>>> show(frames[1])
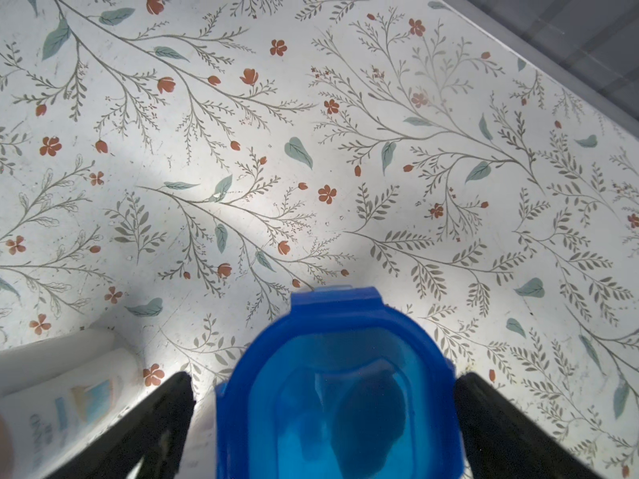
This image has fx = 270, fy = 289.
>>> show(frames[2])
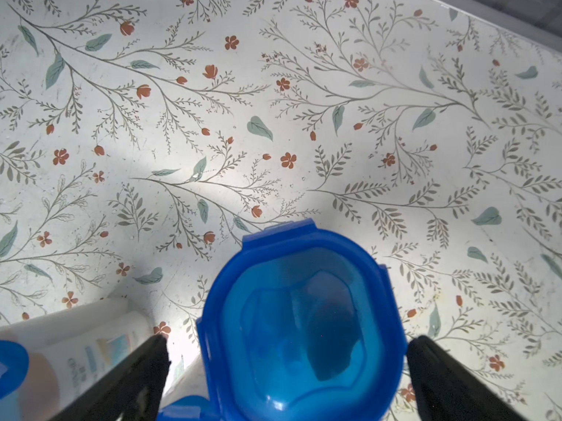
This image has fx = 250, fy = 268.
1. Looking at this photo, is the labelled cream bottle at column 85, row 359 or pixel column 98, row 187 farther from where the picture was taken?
Pixel column 98, row 187
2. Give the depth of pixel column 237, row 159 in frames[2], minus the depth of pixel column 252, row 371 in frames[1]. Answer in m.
0.179 metres
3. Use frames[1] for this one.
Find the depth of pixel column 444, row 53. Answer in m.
About 0.277 metres
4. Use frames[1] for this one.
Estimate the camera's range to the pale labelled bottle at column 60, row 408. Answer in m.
About 0.143 metres
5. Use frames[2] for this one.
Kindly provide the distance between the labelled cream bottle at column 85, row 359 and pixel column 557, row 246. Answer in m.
About 0.430 metres
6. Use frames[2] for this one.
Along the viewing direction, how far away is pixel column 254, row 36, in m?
About 0.282 metres
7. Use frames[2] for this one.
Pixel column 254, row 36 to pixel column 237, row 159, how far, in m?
About 0.136 metres
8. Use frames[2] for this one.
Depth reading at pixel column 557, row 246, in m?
About 0.248 metres
